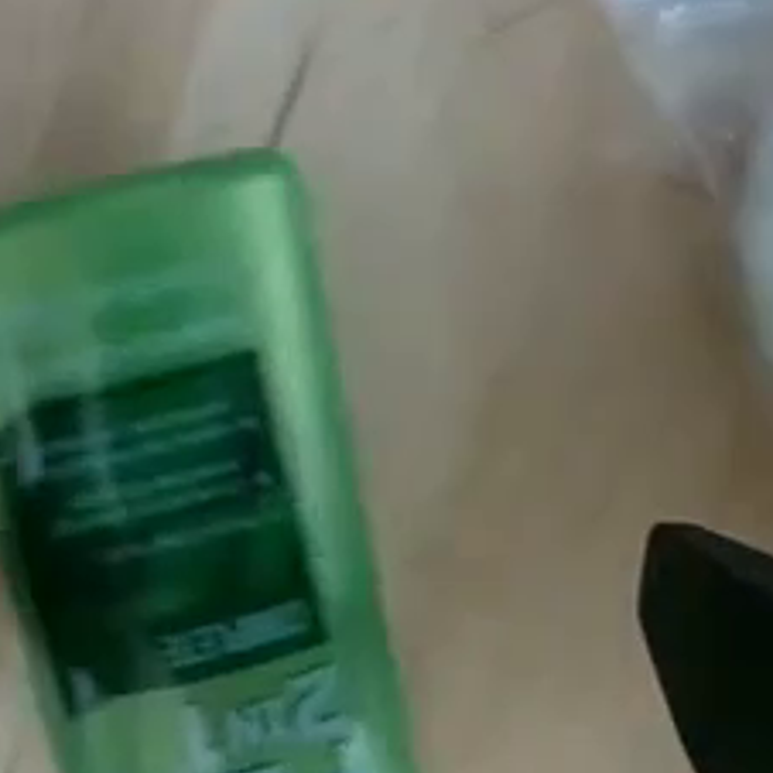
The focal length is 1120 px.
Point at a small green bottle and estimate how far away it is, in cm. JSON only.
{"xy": [165, 613], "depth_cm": 9.9}
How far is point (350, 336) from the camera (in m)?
0.124
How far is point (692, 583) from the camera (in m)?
0.109
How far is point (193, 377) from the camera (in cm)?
9.7
